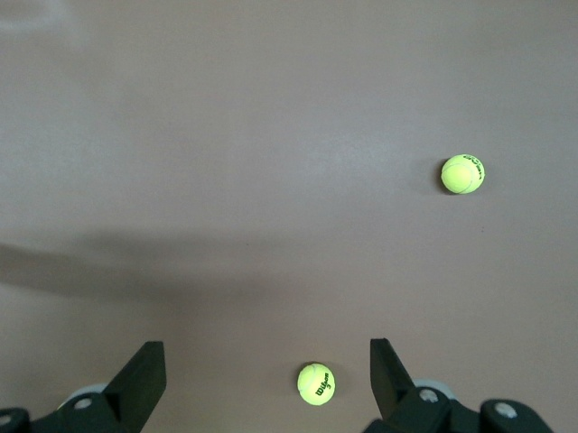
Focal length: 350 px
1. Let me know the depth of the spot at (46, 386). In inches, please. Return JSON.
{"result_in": 27.1}
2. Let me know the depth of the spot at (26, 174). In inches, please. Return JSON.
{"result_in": 25.6}
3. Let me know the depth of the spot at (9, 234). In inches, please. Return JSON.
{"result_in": 26.1}
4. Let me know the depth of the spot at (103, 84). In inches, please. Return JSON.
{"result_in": 24.8}
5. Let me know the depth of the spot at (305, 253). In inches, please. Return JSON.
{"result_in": 25.5}
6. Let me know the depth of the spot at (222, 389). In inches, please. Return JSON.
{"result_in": 26.6}
